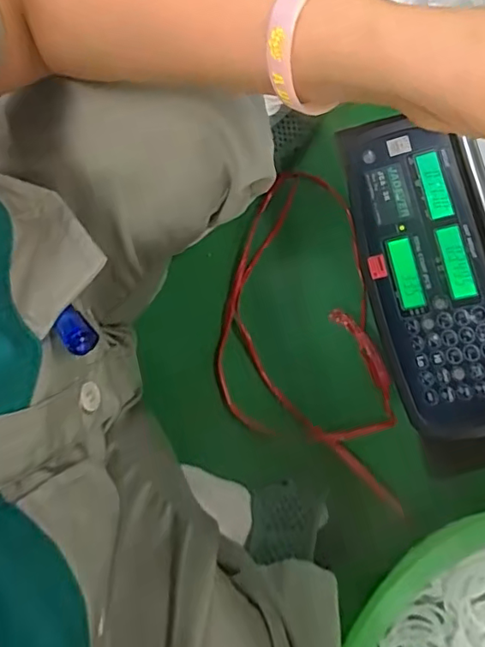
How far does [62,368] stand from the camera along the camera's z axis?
0.277 m

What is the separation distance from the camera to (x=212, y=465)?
0.648 metres

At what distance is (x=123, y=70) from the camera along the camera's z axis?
242mm

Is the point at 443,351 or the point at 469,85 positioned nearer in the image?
the point at 469,85

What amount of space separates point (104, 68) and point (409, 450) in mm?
661

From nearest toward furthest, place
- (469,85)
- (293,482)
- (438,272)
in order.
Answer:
(469,85) → (438,272) → (293,482)

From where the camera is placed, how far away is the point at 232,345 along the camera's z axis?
0.670 m

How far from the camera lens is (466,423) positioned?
0.571 meters

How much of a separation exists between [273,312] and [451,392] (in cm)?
37.4

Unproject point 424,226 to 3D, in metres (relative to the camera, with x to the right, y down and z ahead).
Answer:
(0.205, -0.113, 0.557)

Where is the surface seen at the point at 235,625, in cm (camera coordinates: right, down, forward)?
(0.2, 14.1, 34.9)

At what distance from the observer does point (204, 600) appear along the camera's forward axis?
14.10 inches

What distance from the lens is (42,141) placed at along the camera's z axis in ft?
1.005

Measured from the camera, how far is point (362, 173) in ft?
1.908

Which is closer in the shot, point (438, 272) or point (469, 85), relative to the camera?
point (469, 85)

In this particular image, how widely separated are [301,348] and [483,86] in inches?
29.36

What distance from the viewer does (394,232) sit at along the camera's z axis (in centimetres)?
57.4

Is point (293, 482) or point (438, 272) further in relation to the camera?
point (293, 482)

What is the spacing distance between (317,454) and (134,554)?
320 mm

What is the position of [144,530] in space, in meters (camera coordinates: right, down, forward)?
(-0.054, 0.109, 0.393)

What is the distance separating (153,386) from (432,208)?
1.226 feet

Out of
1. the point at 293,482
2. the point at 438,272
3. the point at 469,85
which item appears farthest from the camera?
the point at 293,482

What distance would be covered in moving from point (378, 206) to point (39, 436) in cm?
42.9
